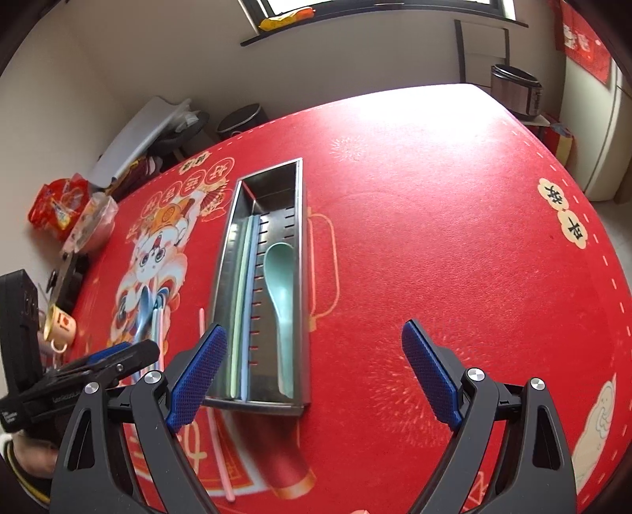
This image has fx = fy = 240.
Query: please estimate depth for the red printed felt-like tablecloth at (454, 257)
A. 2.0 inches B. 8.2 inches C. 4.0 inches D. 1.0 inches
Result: B
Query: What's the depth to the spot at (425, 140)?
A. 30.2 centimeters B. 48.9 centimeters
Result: A
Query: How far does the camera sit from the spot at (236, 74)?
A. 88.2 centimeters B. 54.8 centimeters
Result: A
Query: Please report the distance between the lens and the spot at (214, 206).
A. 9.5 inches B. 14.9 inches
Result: B
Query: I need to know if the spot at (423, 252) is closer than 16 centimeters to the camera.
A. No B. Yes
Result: A
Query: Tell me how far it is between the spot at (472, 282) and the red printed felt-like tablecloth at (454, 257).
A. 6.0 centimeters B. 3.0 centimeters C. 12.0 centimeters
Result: B
